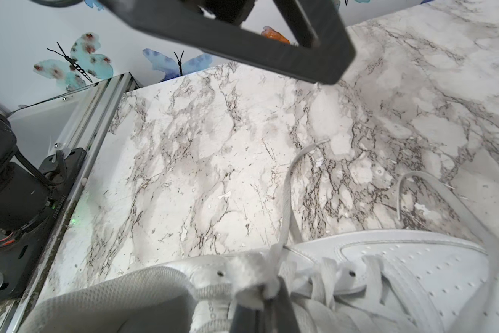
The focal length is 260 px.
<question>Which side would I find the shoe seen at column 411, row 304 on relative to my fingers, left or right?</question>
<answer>right</answer>
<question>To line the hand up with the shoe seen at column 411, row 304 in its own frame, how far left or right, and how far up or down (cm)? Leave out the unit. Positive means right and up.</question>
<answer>(8.2, -4.3)</answer>
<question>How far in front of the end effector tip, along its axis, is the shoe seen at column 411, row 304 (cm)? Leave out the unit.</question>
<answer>2.7</answer>
